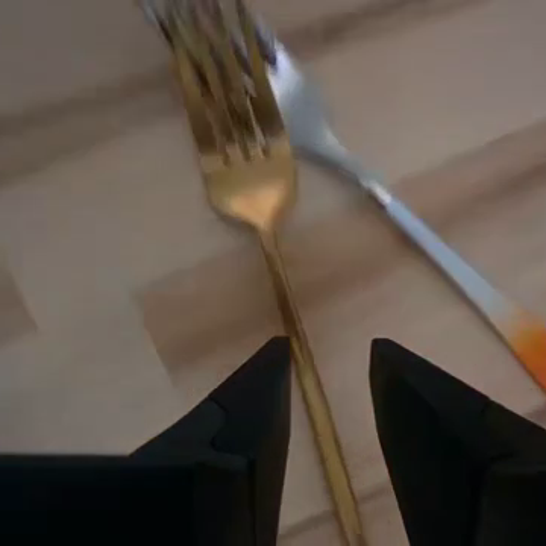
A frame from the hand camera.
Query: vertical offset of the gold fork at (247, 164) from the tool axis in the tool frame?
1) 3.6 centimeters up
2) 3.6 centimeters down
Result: 1
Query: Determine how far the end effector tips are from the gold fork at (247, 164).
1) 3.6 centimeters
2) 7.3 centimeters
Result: 2
